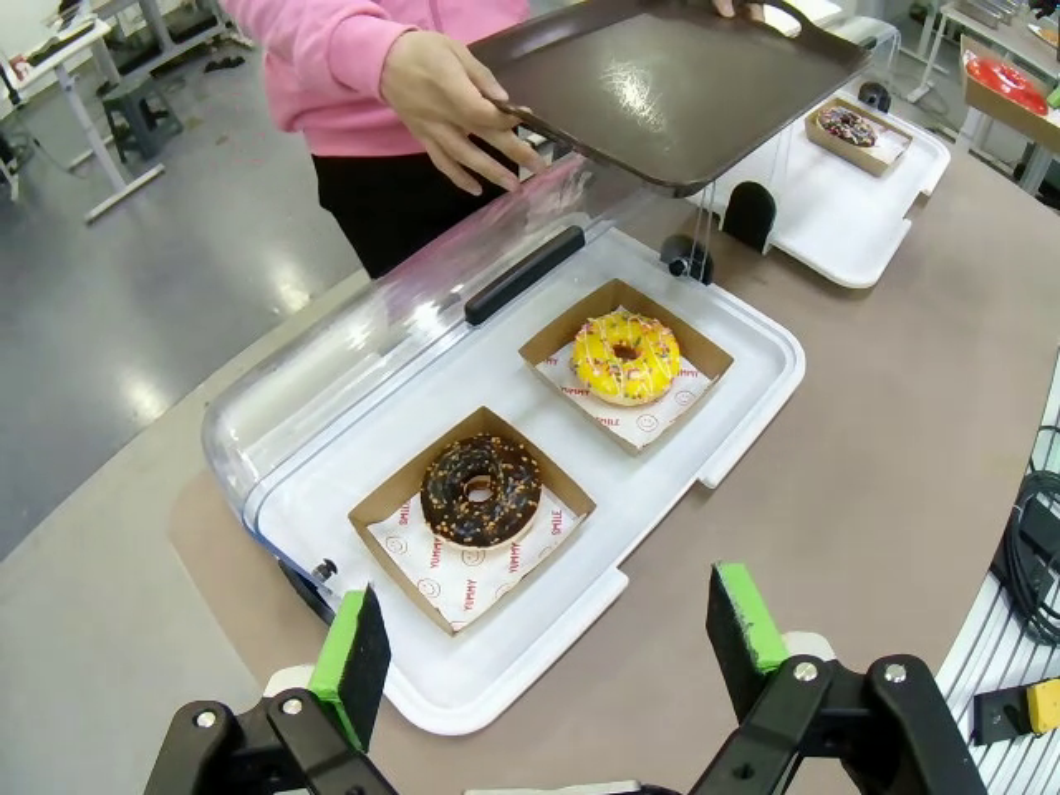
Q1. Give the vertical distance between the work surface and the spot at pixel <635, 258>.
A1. roughly 0.022 m

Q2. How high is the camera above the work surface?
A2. roughly 0.445 m

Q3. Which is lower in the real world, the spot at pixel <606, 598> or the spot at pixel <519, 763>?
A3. the spot at pixel <519, 763>

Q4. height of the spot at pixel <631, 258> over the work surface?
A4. roughly 0.021 m

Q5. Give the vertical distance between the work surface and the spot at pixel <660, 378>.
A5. roughly 0.032 m

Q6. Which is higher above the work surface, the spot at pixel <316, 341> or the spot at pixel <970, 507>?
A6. the spot at pixel <316, 341>

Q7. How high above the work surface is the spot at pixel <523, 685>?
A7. roughly 0.021 m

